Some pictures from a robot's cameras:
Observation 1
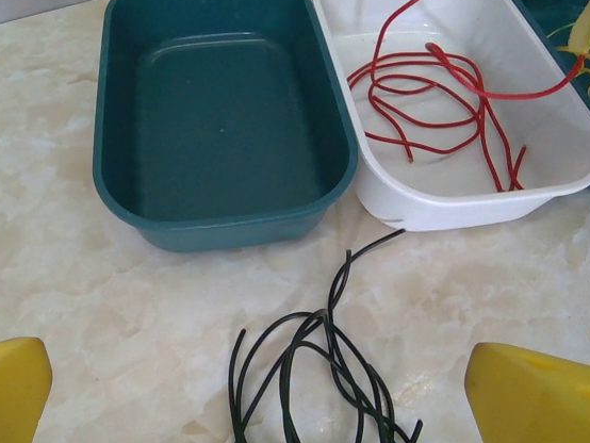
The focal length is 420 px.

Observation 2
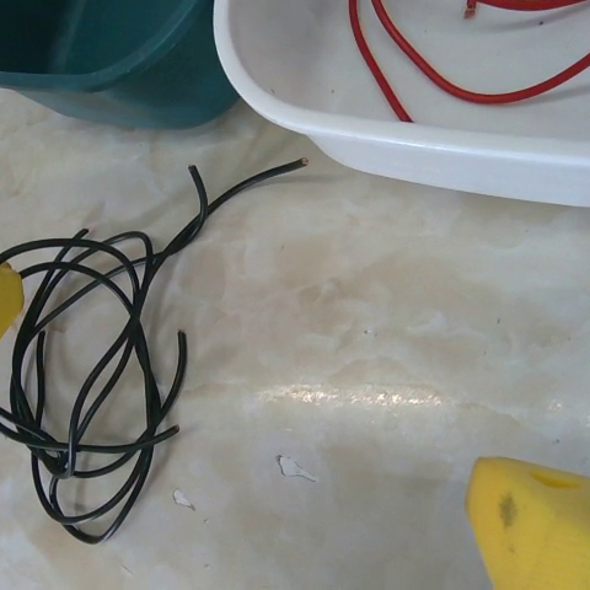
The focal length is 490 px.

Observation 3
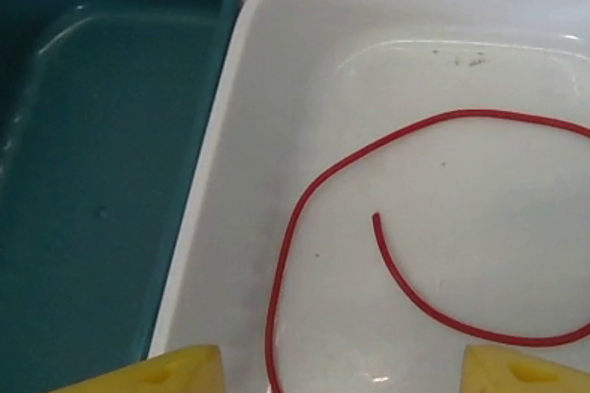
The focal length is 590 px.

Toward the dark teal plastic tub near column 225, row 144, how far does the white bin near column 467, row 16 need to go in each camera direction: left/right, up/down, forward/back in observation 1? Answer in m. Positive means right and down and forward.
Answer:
[-0.219, 0.124, -0.039]
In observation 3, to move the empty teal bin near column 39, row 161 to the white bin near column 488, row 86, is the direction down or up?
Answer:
up
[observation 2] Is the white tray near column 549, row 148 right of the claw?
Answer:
yes
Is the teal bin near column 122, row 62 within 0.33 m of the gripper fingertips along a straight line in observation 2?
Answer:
yes
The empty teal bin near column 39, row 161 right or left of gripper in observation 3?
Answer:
left
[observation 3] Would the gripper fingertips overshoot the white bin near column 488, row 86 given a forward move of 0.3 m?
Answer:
yes
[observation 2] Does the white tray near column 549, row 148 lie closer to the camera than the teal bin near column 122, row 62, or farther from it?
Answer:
closer
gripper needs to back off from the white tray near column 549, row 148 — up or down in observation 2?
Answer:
down
